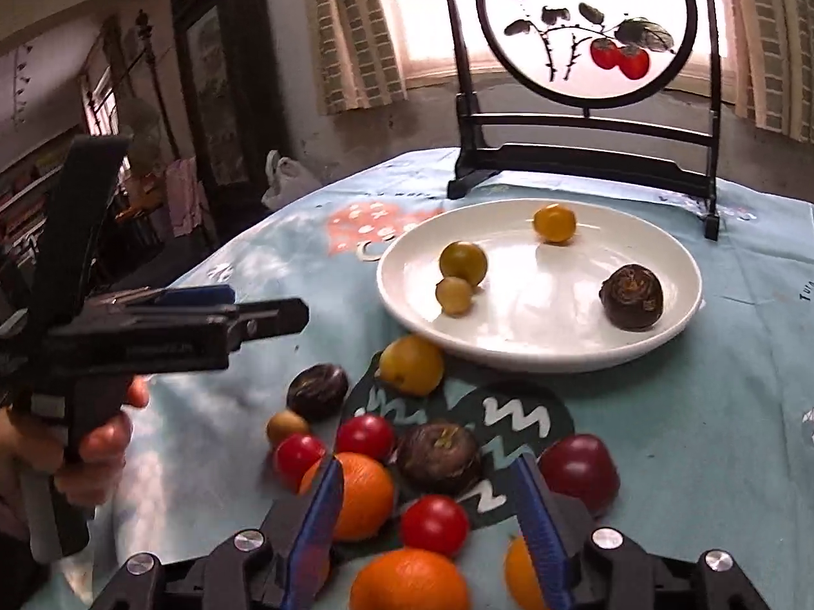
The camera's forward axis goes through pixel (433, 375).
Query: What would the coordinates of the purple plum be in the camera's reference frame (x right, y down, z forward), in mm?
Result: (63, 45, 154)
